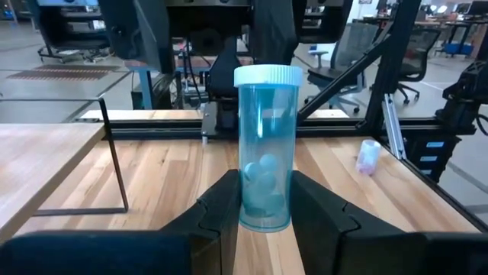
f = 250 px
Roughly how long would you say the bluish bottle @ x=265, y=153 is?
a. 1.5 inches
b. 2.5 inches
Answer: b
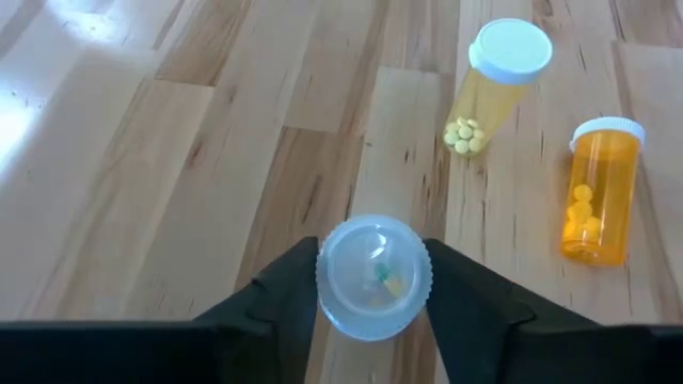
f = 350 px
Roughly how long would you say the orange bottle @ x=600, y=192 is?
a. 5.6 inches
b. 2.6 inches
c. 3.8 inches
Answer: b
